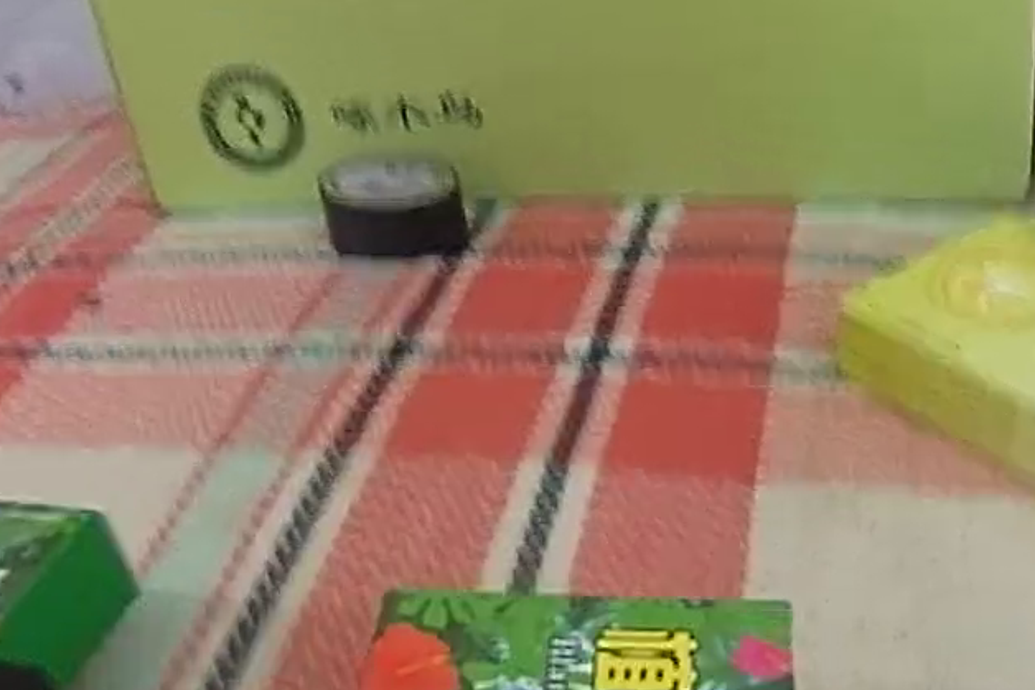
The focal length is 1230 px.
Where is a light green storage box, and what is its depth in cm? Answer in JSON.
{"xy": [806, 50], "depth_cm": 30.2}
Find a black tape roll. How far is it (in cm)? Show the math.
Pixel: (386, 206)
Opposite edges: (323, 208), (465, 208)
Span in the image = 465 - 323 = 142 px
Real span: about 4.0 cm
Distance from the camera = focal length * real span / span in the image = 1230 * 4.0 / 142 = 34.6 cm
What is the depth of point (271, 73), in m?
0.34
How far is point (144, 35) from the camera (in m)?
0.34
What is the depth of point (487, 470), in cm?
26.1
